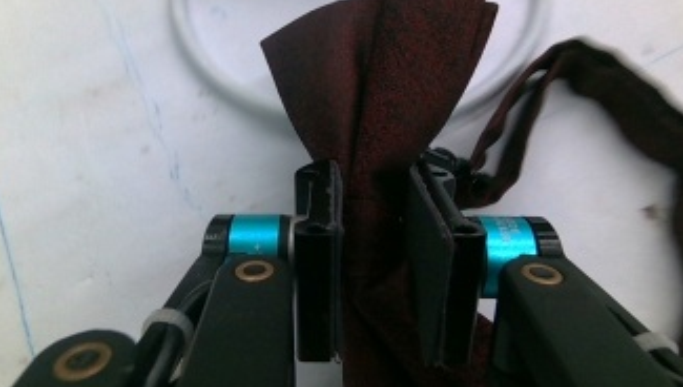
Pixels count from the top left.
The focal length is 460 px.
the surface at [373, 308] distance from lens: 9 centimetres
estimated depth of the surface at [417, 228]: 8 centimetres
the surface at [679, 284] camera range: 13 centimetres
measured depth of the surface at [673, 312]: 12 centimetres
the surface at [177, 194] z-depth: 13 centimetres
the surface at [349, 43] depth (from camera): 9 centimetres
the surface at [299, 249] camera distance: 7 centimetres
direct distance the surface at [299, 249]–the surface at [349, 43]: 4 centimetres
